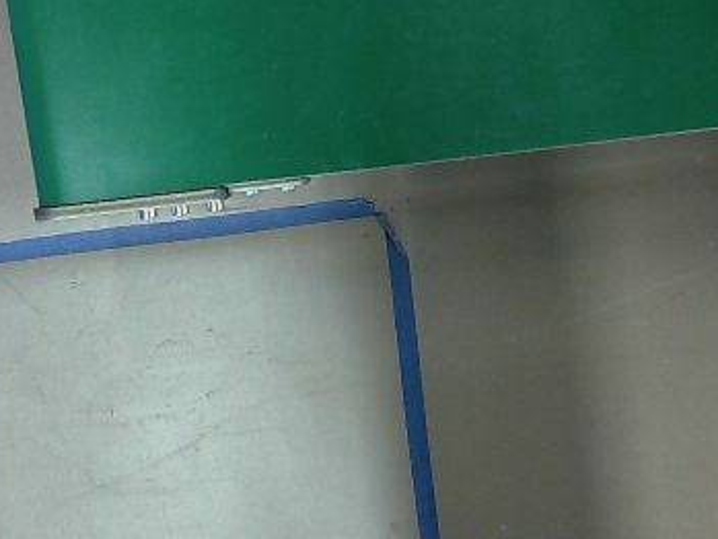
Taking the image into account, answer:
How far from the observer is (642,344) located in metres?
0.48

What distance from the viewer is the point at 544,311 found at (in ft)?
1.55

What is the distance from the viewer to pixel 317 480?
1.577 feet

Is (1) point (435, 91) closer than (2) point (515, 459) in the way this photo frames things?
Yes

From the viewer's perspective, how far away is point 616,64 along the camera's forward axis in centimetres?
38.6

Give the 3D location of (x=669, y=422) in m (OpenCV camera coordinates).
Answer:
(0.154, 0.076, 0.483)

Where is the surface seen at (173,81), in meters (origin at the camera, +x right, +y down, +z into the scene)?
(-0.075, -0.076, 0.383)

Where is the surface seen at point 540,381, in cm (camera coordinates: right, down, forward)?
(8.9, 5.5, 47.7)

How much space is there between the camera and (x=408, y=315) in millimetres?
470

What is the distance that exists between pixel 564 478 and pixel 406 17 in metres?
0.24

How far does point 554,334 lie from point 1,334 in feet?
0.90

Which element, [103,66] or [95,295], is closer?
[103,66]

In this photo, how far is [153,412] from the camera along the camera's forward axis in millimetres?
473

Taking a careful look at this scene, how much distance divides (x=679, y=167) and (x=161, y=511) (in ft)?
1.00

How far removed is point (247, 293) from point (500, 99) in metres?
0.16

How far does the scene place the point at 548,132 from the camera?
15.26 inches

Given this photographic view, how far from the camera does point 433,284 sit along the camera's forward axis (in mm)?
469

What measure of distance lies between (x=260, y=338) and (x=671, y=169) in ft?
0.70

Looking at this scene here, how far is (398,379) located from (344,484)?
0.06m

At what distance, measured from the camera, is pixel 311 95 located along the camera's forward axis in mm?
384

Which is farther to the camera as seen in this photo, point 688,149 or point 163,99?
point 688,149
